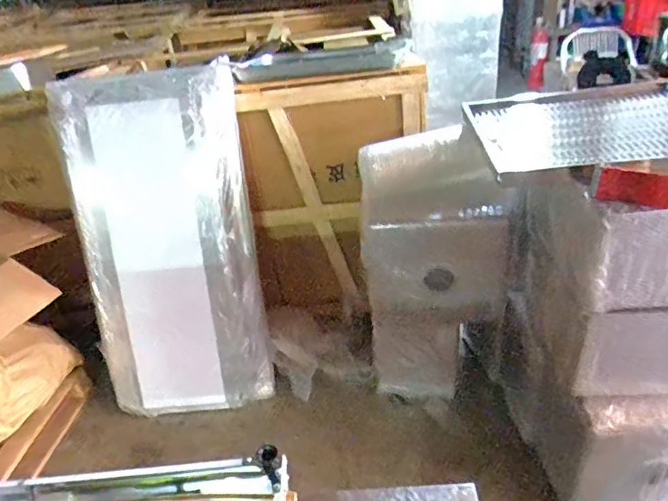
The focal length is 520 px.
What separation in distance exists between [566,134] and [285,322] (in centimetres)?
116.3

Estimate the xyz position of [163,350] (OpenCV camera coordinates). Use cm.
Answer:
(-60.2, 35.5, 184.8)

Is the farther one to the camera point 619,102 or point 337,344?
point 337,344

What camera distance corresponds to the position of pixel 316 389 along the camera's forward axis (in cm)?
190.3

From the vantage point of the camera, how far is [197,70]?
1.70 m

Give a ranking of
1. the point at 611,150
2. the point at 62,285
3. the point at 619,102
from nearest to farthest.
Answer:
the point at 611,150, the point at 619,102, the point at 62,285

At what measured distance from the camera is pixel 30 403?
1.76 metres

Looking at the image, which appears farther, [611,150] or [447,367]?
[447,367]

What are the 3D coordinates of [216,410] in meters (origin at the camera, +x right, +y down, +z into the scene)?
(-0.426, 0.584, 1.901)

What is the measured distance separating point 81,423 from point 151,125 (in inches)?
43.69

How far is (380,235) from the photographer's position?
148.3cm

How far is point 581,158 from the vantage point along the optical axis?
1.26m

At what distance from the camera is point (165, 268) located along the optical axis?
1.77 metres

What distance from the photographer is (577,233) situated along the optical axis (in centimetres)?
120.3

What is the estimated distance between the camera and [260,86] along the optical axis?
1.80 m

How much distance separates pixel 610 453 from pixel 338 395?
89.7 cm

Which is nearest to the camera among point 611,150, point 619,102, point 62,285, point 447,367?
point 611,150

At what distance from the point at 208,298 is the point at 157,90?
2.357 ft

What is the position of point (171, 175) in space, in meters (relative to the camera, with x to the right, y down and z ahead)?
(-0.543, -0.251, 1.742)

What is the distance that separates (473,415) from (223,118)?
126.8 cm

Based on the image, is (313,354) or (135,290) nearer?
(135,290)

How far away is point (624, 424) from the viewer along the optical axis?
124.4cm

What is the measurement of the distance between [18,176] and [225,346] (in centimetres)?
106.3
